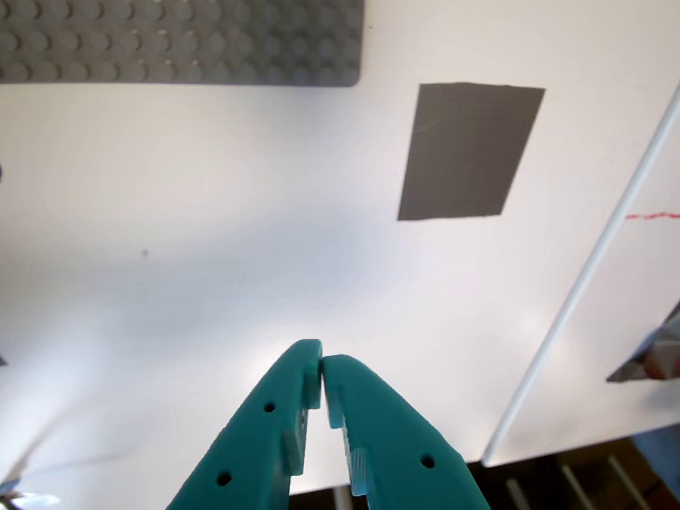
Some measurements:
1. dist the surface at <84, 262> to the white tabletop @ <214, 267> in cm? It may not be in the frame, in which case answer 'unknown'.
4
2. What distance is the grey baseplate @ <182, 44> from the camera at in cm? It may not be in the frame, in which case answer 'unknown'.
9
3. Which is nearer to the camera, would you say: the surface at <143, 260> or the surface at <242, 295>?
surface at <143, 260>
4. How far does the surface at <89, 330> lie from the point of view of this shot in cm?
15
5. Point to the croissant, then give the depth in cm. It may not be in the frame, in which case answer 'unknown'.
unknown
